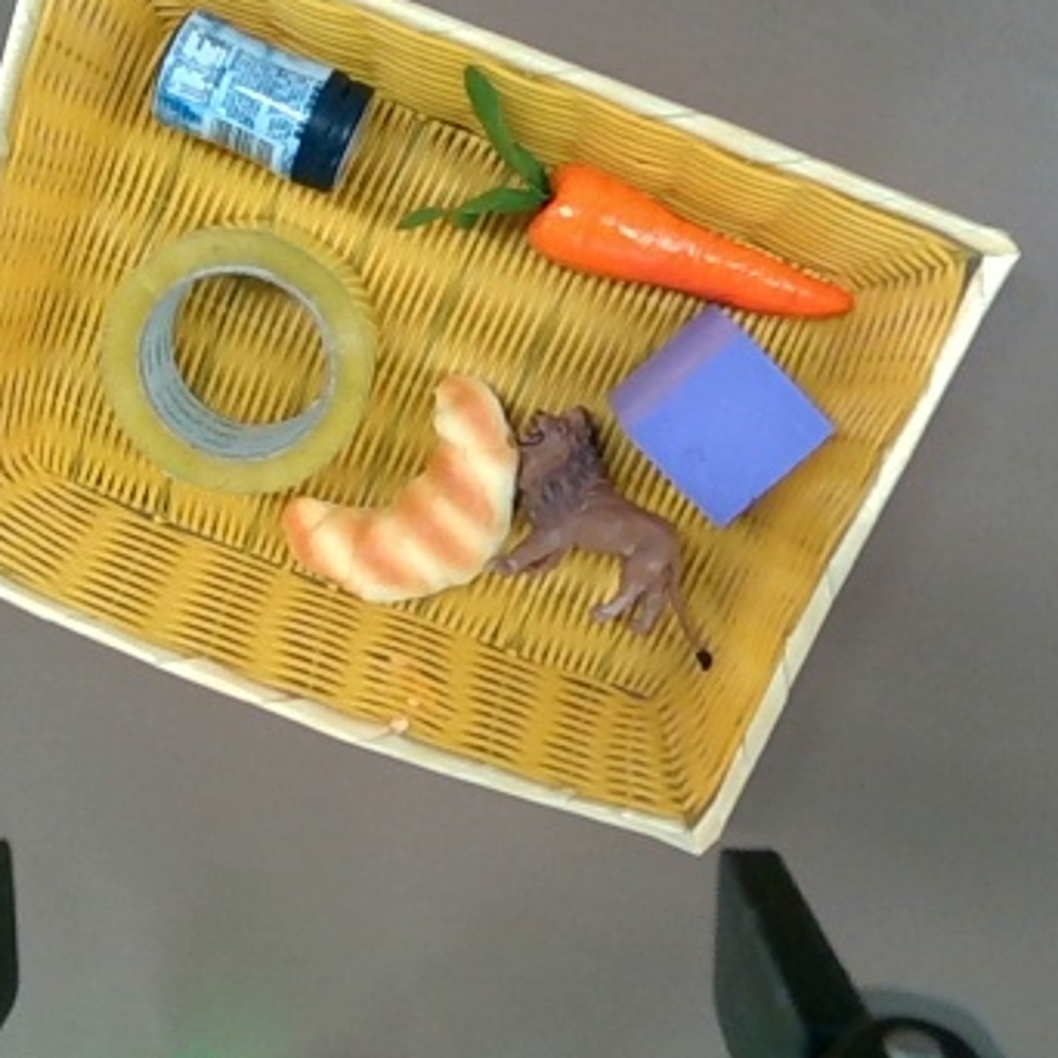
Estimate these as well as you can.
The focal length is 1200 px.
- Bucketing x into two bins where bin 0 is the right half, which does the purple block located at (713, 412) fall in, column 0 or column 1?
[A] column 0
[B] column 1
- A
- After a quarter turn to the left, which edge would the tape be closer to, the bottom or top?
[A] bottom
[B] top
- A
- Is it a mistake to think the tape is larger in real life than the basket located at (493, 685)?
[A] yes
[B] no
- A
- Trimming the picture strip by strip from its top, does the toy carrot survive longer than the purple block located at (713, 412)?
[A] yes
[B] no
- B
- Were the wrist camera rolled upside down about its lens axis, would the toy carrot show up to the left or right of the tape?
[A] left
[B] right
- A
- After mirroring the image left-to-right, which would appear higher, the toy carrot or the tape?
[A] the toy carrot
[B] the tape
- A
